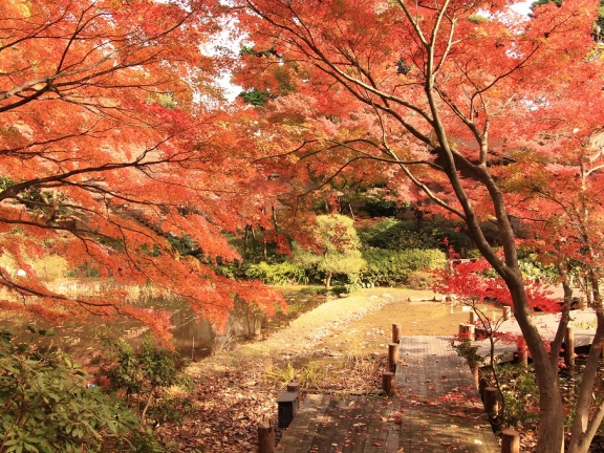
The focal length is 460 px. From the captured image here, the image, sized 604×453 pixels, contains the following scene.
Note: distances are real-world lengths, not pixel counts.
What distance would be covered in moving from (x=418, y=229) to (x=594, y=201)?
1518cm

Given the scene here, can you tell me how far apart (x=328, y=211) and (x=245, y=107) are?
13.9 metres

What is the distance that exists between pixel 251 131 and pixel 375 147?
1563 mm

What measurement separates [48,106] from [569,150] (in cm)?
707

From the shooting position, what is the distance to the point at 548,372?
4.45m

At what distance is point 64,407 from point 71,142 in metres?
4.02

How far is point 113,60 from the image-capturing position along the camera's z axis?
14.8 feet

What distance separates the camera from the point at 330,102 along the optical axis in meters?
9.09

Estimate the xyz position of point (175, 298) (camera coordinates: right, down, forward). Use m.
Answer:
(-4.36, 2.48, 15.98)

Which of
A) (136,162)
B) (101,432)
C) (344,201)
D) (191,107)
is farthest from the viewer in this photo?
(344,201)

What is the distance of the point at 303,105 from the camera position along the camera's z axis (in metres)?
14.6

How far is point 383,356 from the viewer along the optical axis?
389 inches

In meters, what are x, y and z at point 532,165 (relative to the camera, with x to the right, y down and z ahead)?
(2.65, -0.71, 5.33)

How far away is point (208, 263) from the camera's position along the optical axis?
20.1m

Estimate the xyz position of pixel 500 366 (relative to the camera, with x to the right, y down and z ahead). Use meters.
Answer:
(3.73, 2.63, 8.69)

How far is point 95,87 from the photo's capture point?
16.3 ft

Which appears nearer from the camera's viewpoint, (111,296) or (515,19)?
(515,19)

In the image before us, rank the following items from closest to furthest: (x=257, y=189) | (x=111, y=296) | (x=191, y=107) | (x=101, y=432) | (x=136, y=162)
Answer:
(x=101, y=432)
(x=136, y=162)
(x=191, y=107)
(x=111, y=296)
(x=257, y=189)

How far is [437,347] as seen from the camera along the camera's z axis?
9.36 meters

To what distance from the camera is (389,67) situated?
706 cm

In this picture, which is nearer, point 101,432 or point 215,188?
point 101,432

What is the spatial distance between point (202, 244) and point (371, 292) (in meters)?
9.94

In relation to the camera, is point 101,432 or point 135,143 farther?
point 135,143
